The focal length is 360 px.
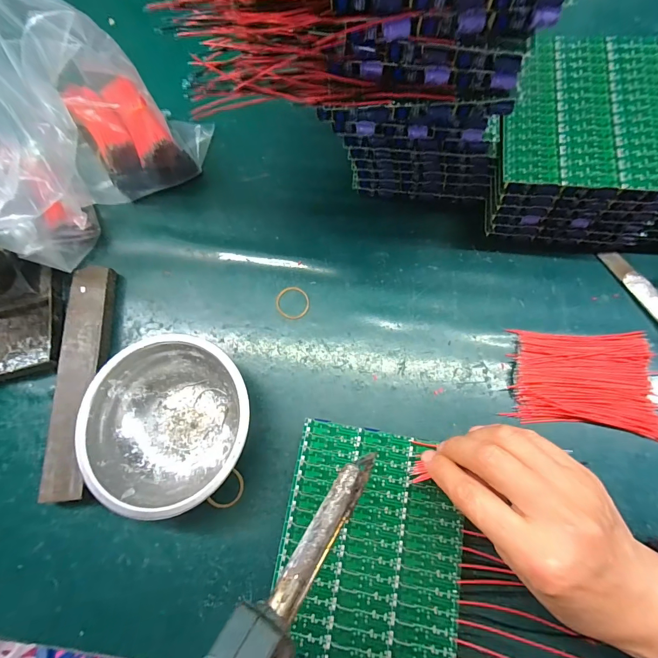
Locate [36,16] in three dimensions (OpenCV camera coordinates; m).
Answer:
(-0.185, -0.197, 0.227)

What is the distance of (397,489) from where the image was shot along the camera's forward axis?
0.266 metres

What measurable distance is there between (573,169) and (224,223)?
302 mm

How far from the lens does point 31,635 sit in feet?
0.853

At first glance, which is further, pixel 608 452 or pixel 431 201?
pixel 431 201

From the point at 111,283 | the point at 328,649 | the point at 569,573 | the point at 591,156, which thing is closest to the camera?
the point at 569,573

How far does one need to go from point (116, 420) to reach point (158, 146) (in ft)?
0.801

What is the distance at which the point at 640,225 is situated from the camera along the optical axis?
0.959ft

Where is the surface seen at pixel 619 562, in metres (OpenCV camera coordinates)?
(0.148, 0.119, 0.183)

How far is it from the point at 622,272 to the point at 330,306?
0.258m

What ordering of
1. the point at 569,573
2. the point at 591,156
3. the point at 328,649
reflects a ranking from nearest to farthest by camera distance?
1. the point at 569,573
2. the point at 328,649
3. the point at 591,156

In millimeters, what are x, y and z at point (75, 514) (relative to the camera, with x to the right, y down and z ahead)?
(-201, 147, 285)

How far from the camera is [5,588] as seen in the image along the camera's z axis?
272mm

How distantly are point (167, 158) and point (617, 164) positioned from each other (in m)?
0.374

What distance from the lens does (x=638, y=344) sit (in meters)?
0.289

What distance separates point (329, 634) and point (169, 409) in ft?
0.669

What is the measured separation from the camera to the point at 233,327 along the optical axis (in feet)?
1.067

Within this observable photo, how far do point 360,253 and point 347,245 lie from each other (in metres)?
0.015

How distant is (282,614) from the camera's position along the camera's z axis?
168mm

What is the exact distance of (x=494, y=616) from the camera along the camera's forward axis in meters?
0.247

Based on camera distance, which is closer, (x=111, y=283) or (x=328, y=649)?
(x=328, y=649)

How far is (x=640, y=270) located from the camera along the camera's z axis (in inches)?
12.41
